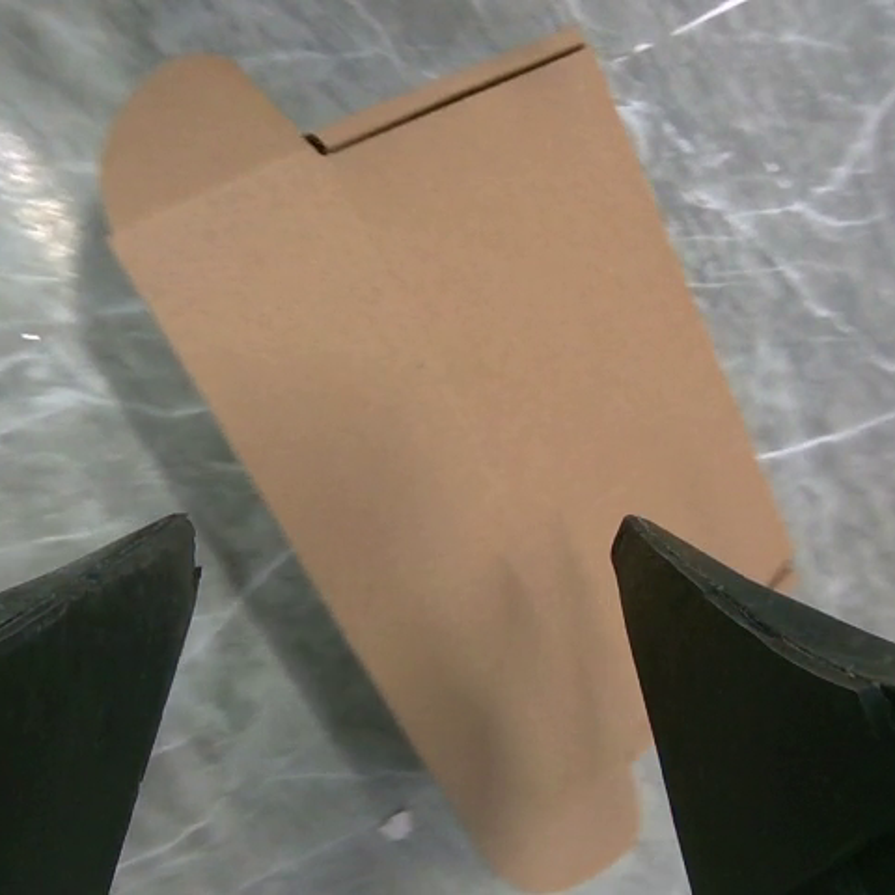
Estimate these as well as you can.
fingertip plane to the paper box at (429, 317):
0.052 m
